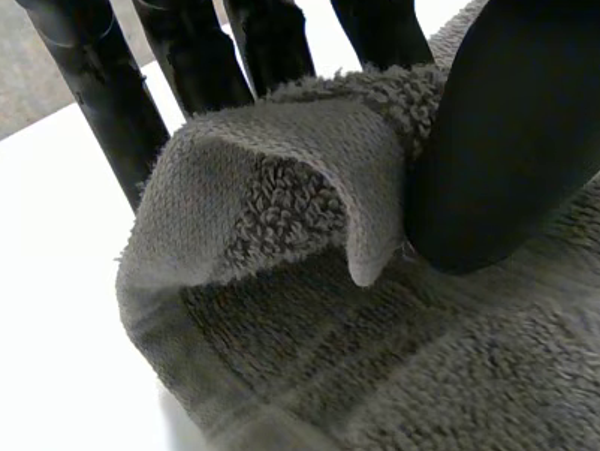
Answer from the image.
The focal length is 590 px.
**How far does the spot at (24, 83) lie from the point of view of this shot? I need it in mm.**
I'd estimate 636 millimetres.

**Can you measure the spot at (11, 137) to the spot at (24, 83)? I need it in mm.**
Around 60 millimetres, point to point.

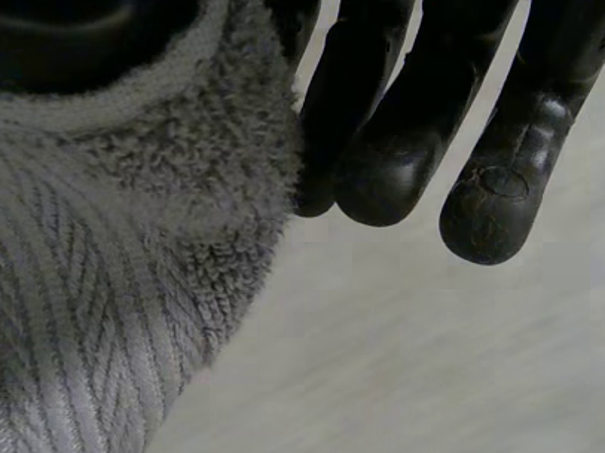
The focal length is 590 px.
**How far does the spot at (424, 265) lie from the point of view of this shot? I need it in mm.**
I'd estimate 563 millimetres.

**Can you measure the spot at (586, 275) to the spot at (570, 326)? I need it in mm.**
Around 51 millimetres, point to point.

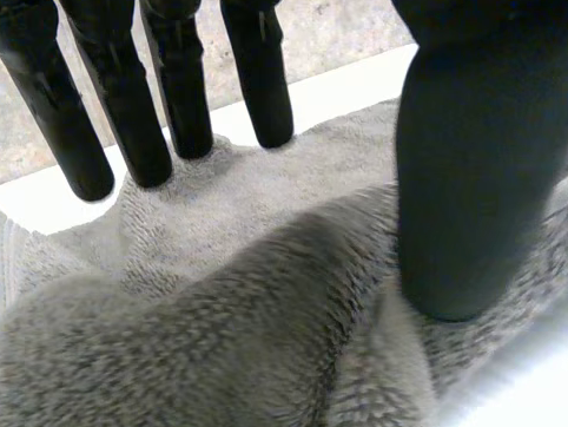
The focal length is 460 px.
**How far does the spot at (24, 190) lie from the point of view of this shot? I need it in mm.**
I'd estimate 551 millimetres.

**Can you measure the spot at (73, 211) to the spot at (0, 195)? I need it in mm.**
Around 177 millimetres, point to point.

